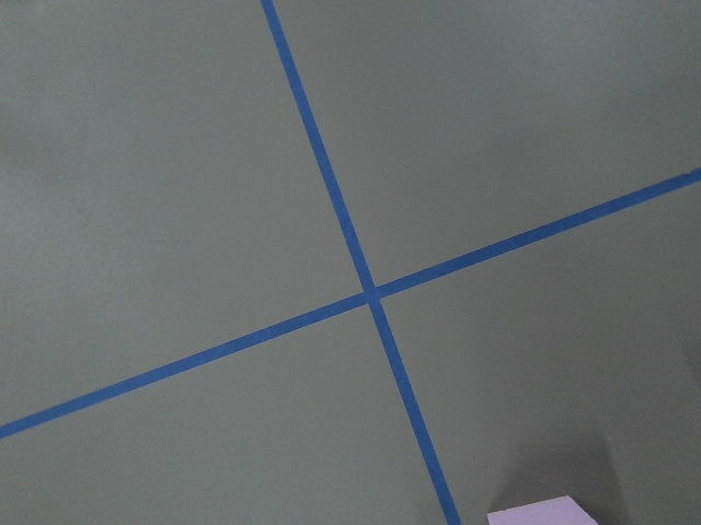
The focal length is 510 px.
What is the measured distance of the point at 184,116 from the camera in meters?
0.340

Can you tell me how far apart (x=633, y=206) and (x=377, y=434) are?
0.744 feet

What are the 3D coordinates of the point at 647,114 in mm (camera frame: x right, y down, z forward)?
(201, -102, 342)

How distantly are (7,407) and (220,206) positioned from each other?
189mm

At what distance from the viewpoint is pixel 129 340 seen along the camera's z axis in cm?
33.0

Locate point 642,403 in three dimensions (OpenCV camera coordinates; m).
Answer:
(0.189, 0.090, 0.329)

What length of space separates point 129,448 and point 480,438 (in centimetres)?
22.5

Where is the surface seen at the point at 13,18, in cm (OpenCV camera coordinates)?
(-23.2, -17.0, 34.7)

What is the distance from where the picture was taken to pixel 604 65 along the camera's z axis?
0.345 metres

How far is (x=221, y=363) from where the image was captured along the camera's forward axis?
32.8cm

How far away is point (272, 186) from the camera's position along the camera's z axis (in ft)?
1.102

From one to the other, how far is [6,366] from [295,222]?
20.9cm

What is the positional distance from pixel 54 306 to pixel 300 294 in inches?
6.35

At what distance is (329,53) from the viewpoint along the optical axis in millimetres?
342

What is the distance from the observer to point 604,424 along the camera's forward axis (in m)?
0.328

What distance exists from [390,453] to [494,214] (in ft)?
0.556

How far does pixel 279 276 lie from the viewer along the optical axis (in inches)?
13.07

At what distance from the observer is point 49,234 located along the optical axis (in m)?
0.335
